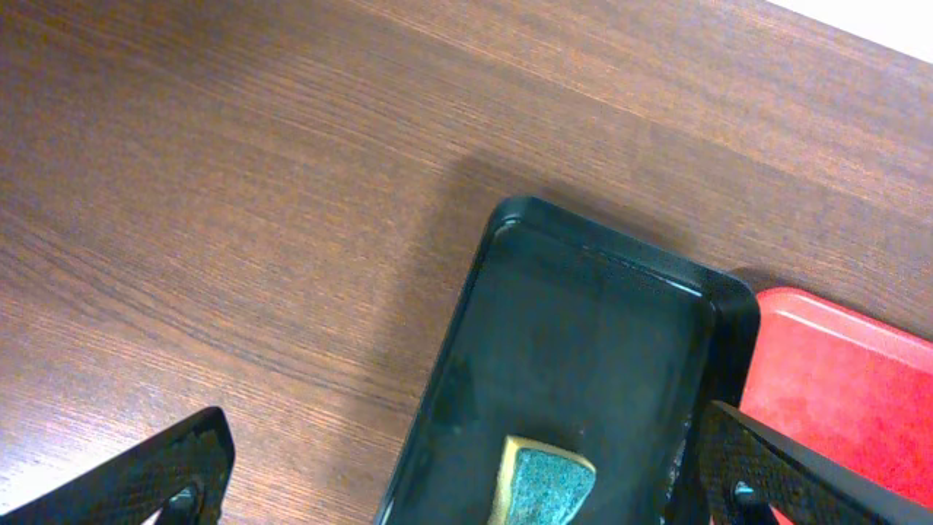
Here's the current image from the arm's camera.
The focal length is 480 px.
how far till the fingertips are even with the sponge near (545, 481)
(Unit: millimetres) 125 mm
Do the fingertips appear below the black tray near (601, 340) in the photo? yes
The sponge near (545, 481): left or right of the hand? right
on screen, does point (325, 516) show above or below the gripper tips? below
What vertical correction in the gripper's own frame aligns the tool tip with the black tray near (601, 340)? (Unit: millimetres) down by 121 mm
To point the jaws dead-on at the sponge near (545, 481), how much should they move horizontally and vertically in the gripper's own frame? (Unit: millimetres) right by 47 mm, down by 169 mm
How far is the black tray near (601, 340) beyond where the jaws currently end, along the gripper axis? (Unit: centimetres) 20.3 cm
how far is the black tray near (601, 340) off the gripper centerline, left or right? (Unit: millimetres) right by 94 mm
